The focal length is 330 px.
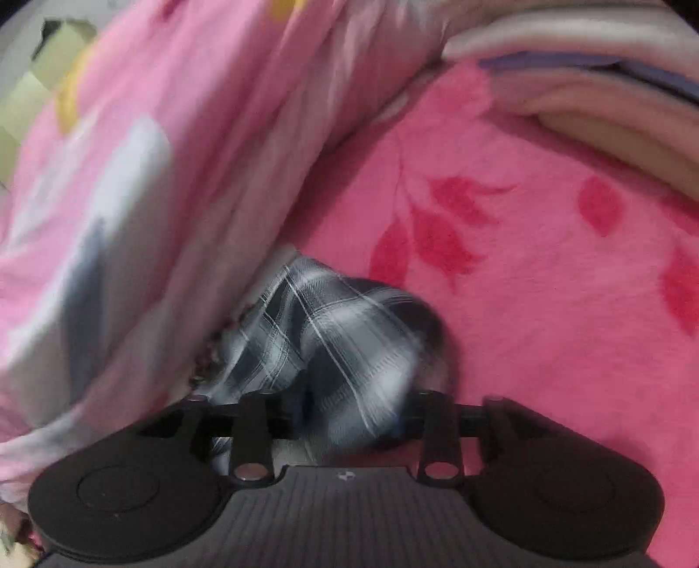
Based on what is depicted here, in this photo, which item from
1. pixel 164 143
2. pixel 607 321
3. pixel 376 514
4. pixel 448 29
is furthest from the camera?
pixel 448 29

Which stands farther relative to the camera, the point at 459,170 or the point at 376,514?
the point at 459,170

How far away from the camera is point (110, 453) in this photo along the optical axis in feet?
0.173

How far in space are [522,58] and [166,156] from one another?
0.843 ft

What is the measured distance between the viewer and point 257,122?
0.229 metres

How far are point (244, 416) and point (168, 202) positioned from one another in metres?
0.186

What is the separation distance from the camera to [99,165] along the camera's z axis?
19.0cm

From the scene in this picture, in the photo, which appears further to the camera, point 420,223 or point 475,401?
point 420,223

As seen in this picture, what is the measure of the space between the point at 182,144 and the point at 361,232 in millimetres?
155

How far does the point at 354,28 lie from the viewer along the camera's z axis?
9.62 inches

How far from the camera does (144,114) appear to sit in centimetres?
17.2

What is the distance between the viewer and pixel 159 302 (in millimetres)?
235

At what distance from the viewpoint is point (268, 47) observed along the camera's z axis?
20.0cm

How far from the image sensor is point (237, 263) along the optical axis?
267mm

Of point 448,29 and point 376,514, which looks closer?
point 376,514

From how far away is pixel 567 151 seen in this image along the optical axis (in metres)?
0.195

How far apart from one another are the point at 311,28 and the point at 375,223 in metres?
0.198

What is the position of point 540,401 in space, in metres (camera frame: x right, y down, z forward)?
(0.092, 0.048, 0.131)

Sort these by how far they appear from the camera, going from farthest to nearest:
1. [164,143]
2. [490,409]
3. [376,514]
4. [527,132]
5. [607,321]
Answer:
[527,132] → [164,143] → [607,321] → [490,409] → [376,514]

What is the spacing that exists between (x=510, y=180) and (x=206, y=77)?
9.34 inches

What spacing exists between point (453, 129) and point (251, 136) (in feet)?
0.612

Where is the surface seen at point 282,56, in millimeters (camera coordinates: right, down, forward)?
(-56, -206, 212)

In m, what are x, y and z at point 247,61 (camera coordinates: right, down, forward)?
(-0.079, -0.186, 0.193)
